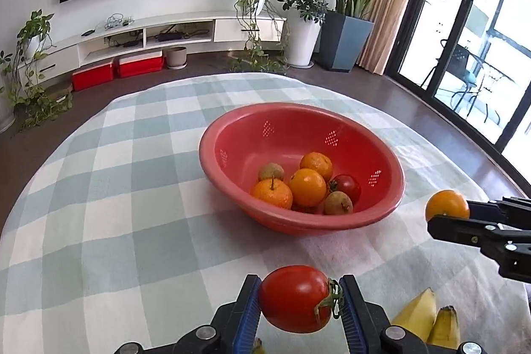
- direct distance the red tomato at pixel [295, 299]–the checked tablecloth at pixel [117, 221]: 20.6 centimetres
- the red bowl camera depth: 17.9 centimetres
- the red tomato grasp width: 3.2 centimetres
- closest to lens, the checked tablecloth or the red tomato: The red tomato
